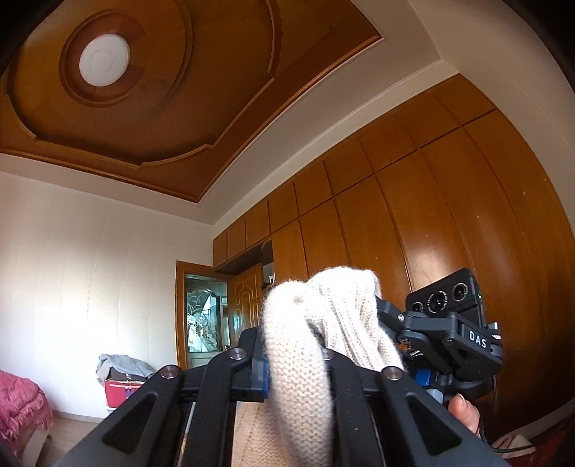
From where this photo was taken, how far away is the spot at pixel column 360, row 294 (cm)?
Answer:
10.9
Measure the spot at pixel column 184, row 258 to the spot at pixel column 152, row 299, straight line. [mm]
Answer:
723
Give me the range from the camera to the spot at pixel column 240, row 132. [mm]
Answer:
1832
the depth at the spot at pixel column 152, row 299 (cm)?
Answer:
229.5
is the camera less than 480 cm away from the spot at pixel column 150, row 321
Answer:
Yep
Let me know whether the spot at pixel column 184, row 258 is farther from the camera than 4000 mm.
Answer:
Nope
